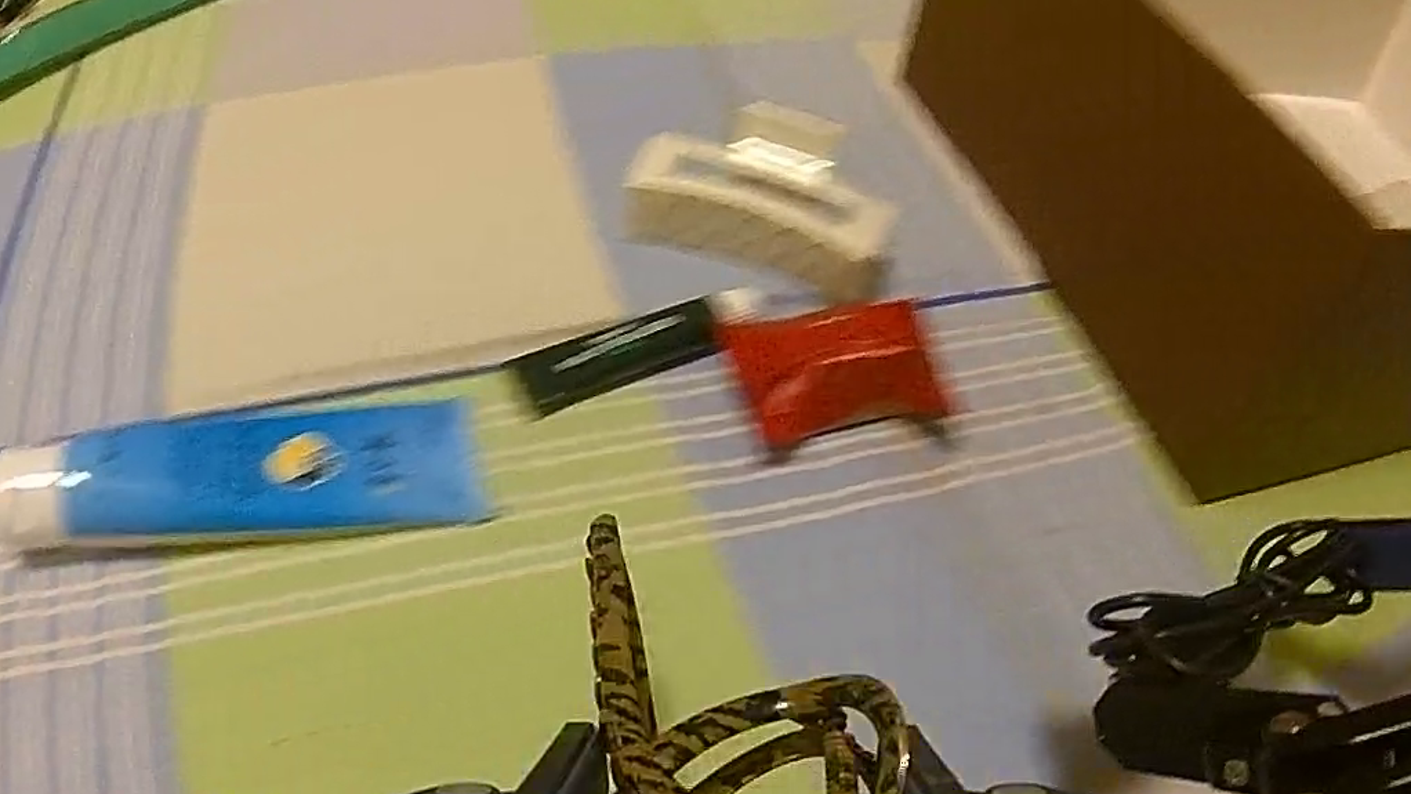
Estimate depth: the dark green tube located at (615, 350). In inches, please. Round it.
Roughly 12 inches.
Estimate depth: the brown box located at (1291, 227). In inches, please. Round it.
Roughly 10 inches.
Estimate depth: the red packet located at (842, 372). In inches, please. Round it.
Roughly 12 inches.
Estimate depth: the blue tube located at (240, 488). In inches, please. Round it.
Roughly 10 inches.
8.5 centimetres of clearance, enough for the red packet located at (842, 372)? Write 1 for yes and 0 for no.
1
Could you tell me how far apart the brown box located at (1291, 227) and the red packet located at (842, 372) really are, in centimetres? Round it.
Roughly 14 centimetres.
